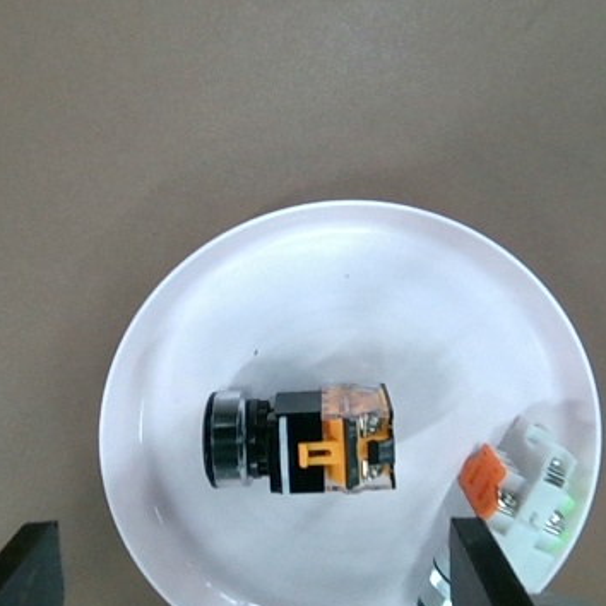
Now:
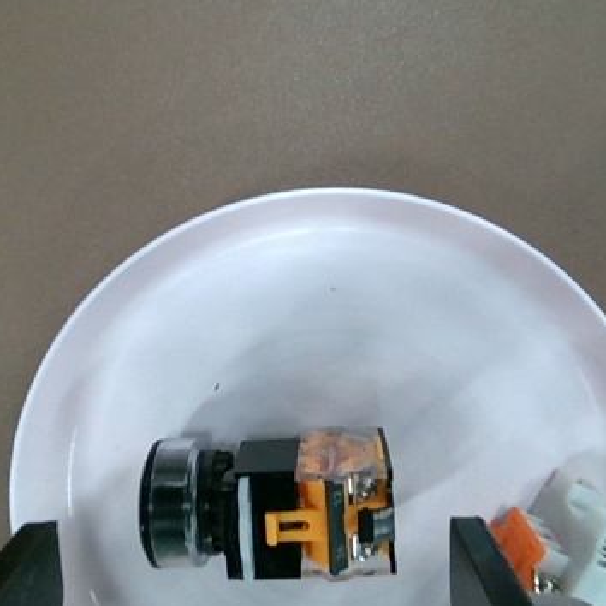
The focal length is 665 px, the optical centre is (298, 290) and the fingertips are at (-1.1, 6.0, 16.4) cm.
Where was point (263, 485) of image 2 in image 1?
[296, 423]
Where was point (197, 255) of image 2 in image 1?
[240, 252]
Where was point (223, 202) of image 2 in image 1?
[261, 211]
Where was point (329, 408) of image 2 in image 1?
[343, 367]
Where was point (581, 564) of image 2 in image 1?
[532, 481]
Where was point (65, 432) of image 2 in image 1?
[139, 388]
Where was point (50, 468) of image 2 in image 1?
[128, 416]
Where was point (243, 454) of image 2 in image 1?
[279, 402]
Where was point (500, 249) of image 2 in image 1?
[476, 247]
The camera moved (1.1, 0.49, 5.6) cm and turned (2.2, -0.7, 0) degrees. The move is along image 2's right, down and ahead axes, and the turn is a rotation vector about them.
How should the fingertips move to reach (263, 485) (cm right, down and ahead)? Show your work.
Match in image 1: (296, 423)
Lens distortion: small
Corrected for the turn = (296, 423) rotated by (-2.2, 0.7, 0) degrees = (304, 450)
Disparity in x = 304 - 263 = 41 px
Pixels from centre = 304 - 298 = 6 px
Depth = (focal length * move right - pixels from centre * move ahead) / disparity = (665 * 1.1 - 6 * 5.6) / 41 = (731.5 - 33.6) / 41 = 697.9 / 41 = 17.0 cm
Right of the camera = (x - centre x) * depth / focal length = (263 - 298) * 17.0 / 665 = -0.9 cm
Down from the camera = (y - centre y) * depth / focal length = (485 - 290) * 17.0 / 665 = 5.0 cm
Offset = (right, down, depth) - fingertips = (-0.9, 5.0, 17.0) - (-1.1, 6.0, 16.4) = (0.2, -1.0, 0.6) cm
If I closed now, would that point be between the fingertips? maybe
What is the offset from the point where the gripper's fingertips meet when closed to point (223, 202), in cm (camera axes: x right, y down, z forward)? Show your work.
Match in image 1: (261, 211)
Lens distortion: small
Corrected for the turn = (261, 211) rotated by (-2.2, 0.7, 0) degrees = (269, 237)
Disparity in x = 269 - 223 = 46 px
Pixels from centre = 269 - 298 = -29 px
Depth = (focal length * move right - pixels from centre * move ahead) / disparity = (665 * 1.1 - (-29) * 5.6) / 46 = (731.5 - (-162.4)) / 46 = 893.9 / 46 = 19.4 cm
Right of the camera = (x - centre x) * depth / focal length = (223 - 298) * 19.4 / 665 = -2.2 cm
Down from the camera = (y - centre y) * depth / focal length = (202 - 290) * 19.4 / 665 = -2.6 cm
Offset = (right, down, depth) - fingertips = (-2.2, -2.6, 19.4) - (-1.1, 6.0, 16.4) = (-1.1, -8.6, 3.0) cm
If I closed now, would that point be between the fingertips? no
